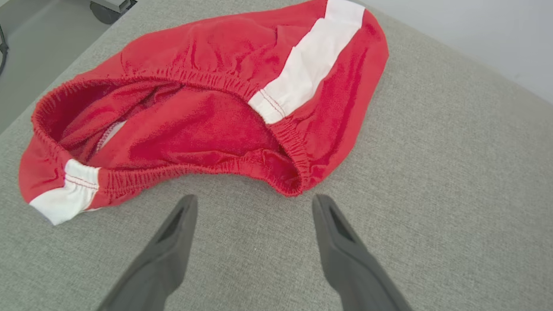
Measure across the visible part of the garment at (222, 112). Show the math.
Physical size ≈ 26.9 cm
Edge pixels: (23, 154), (378, 80)
Size in pixels = √((378 - 23)² + (154 - 80)²) = 363 px
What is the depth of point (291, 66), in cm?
21.4
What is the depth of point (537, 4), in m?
0.381
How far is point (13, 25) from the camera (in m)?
0.705
